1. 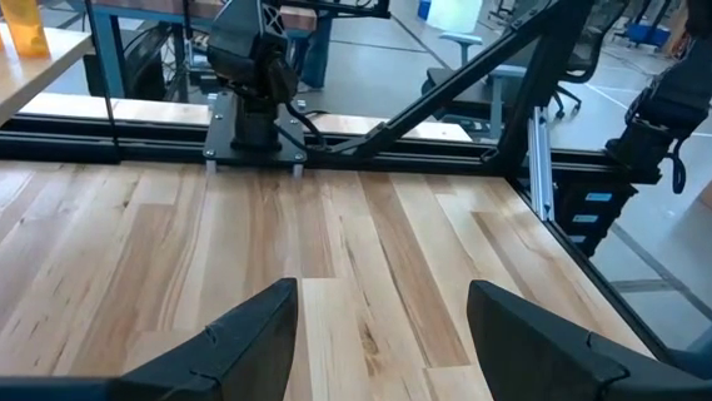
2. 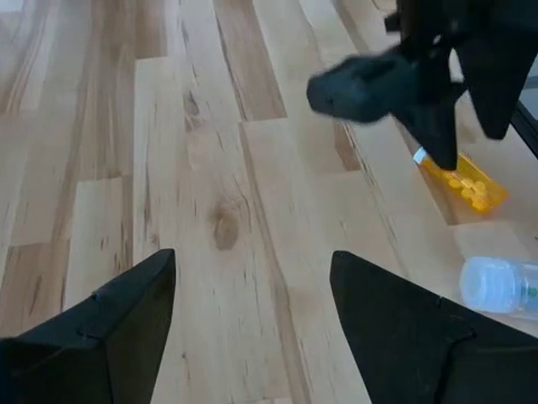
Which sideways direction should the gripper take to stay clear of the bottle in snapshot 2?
left
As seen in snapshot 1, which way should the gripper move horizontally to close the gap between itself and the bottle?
left
